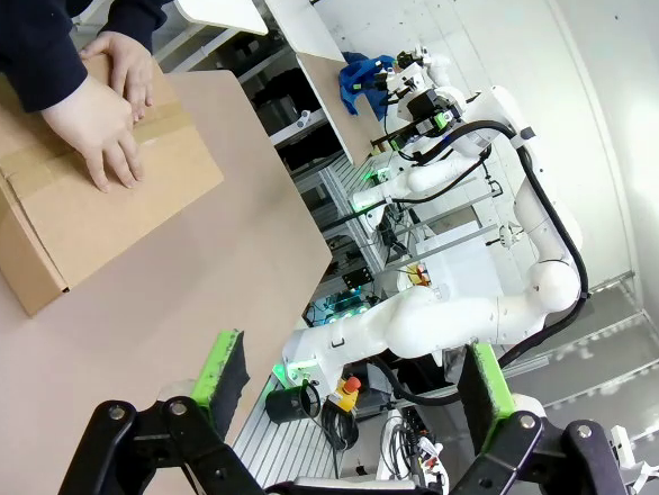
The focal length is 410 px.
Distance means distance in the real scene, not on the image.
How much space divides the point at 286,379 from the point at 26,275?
0.713 metres

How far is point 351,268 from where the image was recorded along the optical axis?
85.94 inches

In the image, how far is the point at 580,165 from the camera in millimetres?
2825

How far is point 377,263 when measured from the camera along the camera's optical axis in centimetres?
200.4

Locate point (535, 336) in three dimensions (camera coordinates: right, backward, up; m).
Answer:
(0.432, -0.766, -0.187)

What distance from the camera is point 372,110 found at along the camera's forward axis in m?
2.394

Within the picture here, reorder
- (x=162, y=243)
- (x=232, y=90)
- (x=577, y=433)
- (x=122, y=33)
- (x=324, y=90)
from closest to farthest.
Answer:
1. (x=577, y=433)
2. (x=122, y=33)
3. (x=162, y=243)
4. (x=232, y=90)
5. (x=324, y=90)

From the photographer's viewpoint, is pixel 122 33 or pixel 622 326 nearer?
pixel 122 33

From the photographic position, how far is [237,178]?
0.856 metres

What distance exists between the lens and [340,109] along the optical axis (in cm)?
183.2

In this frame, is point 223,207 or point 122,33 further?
point 223,207

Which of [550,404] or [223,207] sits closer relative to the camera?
[223,207]

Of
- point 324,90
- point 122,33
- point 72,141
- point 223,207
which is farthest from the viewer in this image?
point 324,90

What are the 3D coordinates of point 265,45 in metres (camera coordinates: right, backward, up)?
(-0.451, -2.649, 1.441)

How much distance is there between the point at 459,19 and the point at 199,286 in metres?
2.914

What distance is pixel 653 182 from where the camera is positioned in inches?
83.91

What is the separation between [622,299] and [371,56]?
119.74 inches

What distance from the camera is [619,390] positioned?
7.607 feet

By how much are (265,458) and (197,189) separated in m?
0.589

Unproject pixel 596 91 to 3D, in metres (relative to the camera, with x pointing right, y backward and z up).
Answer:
(2.050, -2.496, 1.187)

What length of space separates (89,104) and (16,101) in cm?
9.7

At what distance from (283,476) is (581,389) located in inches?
106.49

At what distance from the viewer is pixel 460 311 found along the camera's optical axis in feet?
2.675
